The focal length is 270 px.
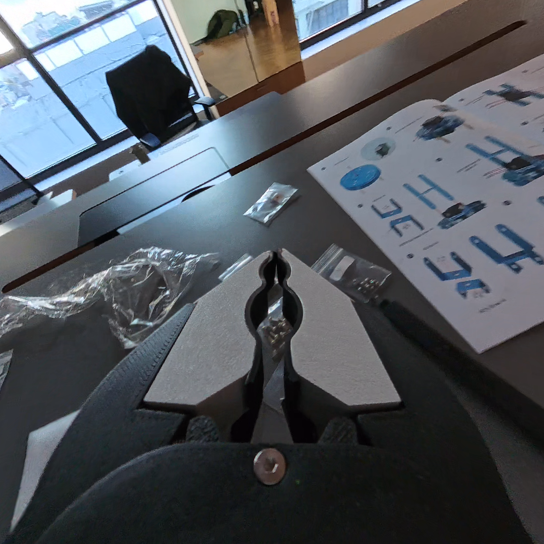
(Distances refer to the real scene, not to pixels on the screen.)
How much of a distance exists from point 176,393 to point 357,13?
4425 mm

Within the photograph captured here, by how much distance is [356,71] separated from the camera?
0.501 metres

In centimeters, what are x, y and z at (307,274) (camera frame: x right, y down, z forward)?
(1.5, 0.1, 11.2)

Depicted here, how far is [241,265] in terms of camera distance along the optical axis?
0.978ft

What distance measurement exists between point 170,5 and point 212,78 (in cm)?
51.5

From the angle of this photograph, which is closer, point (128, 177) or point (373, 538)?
point (373, 538)

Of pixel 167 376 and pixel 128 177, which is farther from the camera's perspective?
pixel 128 177

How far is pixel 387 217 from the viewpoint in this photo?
0.916 feet

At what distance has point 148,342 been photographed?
82 mm

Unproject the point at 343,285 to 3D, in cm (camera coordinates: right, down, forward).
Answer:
(6.6, 1.3, 24.7)

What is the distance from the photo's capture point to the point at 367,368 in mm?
72

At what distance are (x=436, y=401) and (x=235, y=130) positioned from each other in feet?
1.737

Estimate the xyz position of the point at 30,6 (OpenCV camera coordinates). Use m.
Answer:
(-1.899, -2.087, 2.231)

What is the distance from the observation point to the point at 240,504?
0.045 metres

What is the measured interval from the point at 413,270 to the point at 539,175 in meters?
0.147

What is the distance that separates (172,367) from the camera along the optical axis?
0.241 feet

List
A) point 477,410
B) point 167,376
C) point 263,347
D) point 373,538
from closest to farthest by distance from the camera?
point 373,538 < point 167,376 < point 477,410 < point 263,347

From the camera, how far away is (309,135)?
0.436 metres

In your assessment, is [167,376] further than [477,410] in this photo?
No

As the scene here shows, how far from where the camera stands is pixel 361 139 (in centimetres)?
35.9

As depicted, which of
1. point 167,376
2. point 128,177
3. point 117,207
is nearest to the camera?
point 167,376

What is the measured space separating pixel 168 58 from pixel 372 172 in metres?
2.533

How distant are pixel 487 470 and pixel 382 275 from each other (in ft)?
0.667
